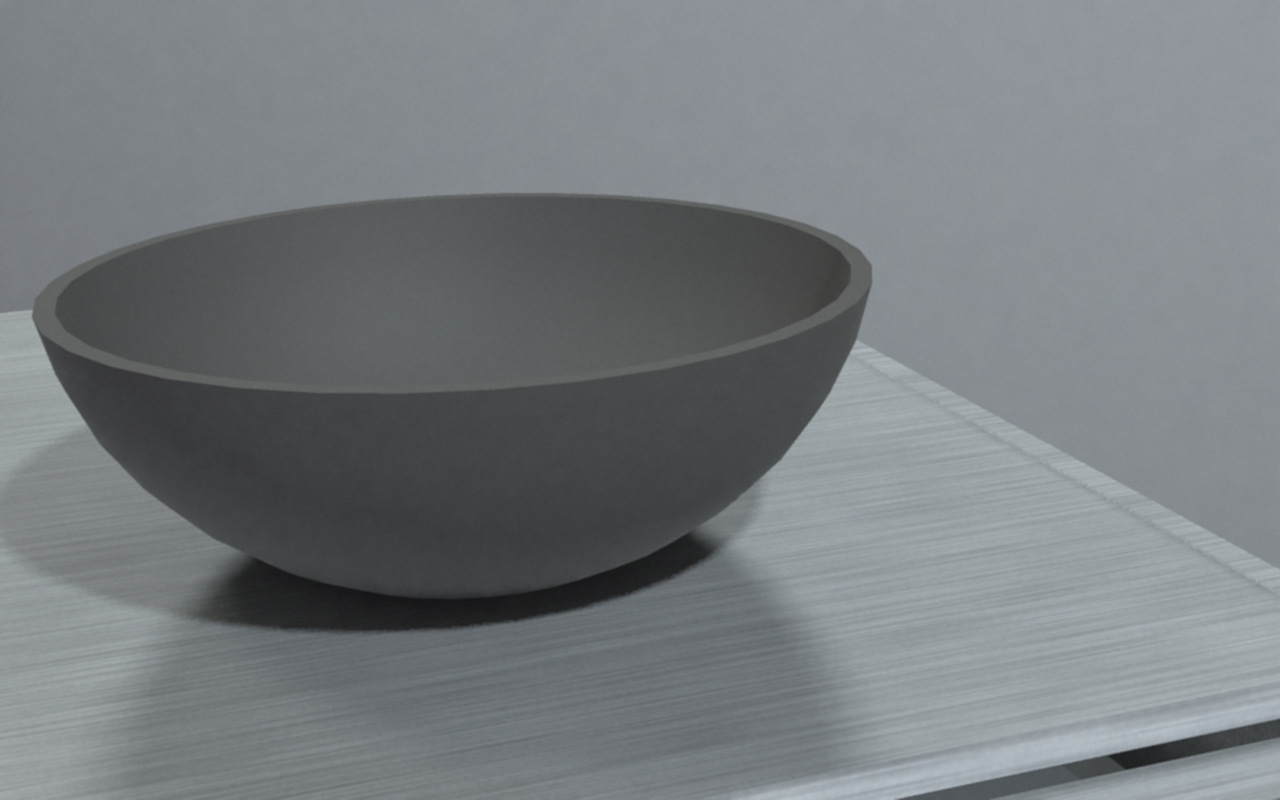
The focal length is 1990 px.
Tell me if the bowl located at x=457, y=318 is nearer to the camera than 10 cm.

no

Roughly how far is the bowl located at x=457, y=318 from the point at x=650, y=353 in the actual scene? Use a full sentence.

From the bowl located at x=457, y=318 to the point at x=650, y=353 it is 3.5 cm.

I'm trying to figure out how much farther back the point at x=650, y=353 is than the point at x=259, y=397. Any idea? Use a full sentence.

From the viewpoint, the point at x=650, y=353 is farther than the point at x=259, y=397 by approximately 9.4 cm.

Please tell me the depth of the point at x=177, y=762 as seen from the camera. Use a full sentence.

The point at x=177, y=762 is at a depth of 22.9 cm.

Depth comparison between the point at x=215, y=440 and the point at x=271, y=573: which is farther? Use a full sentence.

Comparing the point at x=271, y=573 and the point at x=215, y=440, the more distant object is the point at x=271, y=573.

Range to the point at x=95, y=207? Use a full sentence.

The camera is separated from the point at x=95, y=207 by 331.0 cm.

